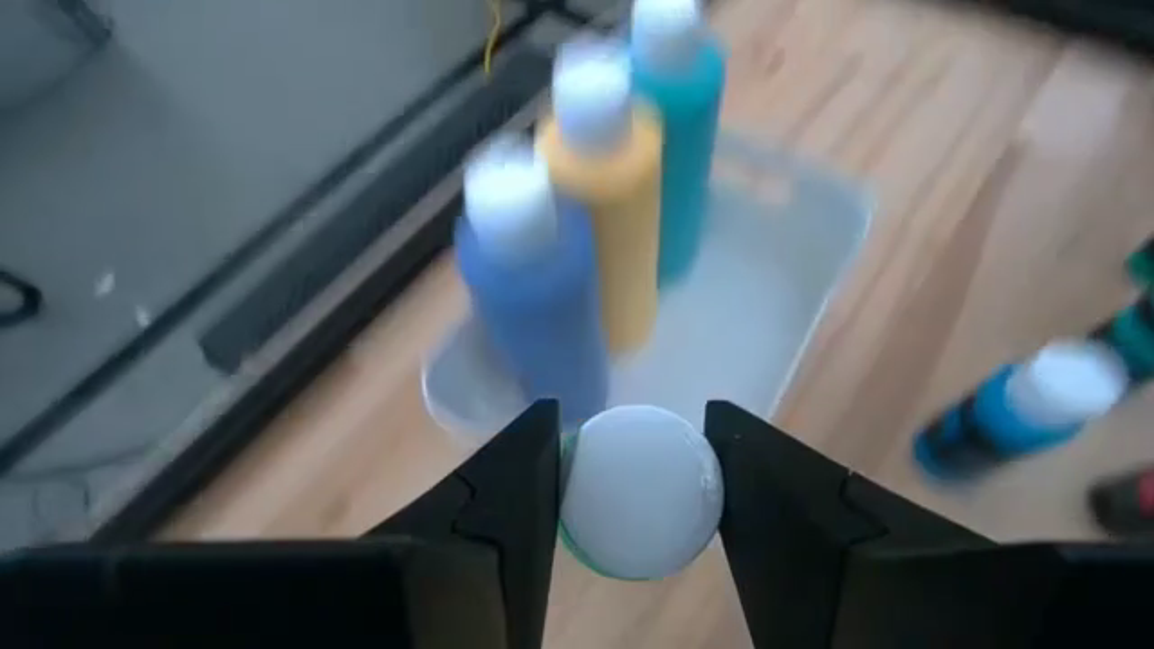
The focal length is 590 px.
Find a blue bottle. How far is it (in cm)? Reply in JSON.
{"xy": [527, 260], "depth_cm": 18.9}
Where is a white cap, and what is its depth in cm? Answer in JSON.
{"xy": [511, 206], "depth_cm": 17.6}
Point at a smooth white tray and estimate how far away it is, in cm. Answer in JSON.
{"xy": [740, 314], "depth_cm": 33.7}
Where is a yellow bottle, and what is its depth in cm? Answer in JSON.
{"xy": [599, 136], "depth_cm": 20.1}
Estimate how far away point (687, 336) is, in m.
0.33
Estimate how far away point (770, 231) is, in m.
0.36
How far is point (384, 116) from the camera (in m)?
1.68
